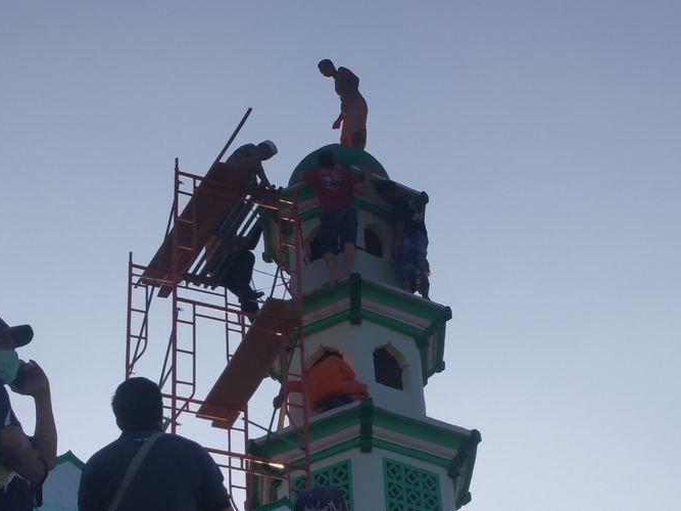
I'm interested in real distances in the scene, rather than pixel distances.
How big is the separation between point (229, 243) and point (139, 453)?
425 inches

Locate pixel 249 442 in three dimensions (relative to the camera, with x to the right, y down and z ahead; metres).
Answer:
(-1.11, 2.28, 15.11)

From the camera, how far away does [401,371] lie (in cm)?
1686

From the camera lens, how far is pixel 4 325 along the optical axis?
18.6 ft

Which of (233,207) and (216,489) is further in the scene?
(233,207)

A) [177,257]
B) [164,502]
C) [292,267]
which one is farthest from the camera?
[292,267]

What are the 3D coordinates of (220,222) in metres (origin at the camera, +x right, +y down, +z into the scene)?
(-1.53, -0.42, 15.69)

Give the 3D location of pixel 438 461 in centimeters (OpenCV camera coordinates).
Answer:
(123, 259, 1550)

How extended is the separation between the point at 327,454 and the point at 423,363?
2.90 metres

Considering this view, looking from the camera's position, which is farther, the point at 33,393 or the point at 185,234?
the point at 185,234

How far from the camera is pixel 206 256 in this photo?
15.9 meters

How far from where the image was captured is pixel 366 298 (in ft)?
54.5

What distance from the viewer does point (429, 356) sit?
1759 cm

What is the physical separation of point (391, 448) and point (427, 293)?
3.12 meters

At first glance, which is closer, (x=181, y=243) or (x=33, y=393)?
(x=33, y=393)

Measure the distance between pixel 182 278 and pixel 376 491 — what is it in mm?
3577

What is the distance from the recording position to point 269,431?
1465cm

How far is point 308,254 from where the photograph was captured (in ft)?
59.4

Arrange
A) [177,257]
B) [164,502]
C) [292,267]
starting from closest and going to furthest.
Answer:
[164,502] < [177,257] < [292,267]

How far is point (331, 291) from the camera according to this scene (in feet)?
54.5

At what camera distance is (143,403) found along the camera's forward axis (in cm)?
532

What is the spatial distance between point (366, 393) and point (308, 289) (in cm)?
232

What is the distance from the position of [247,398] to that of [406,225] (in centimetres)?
470
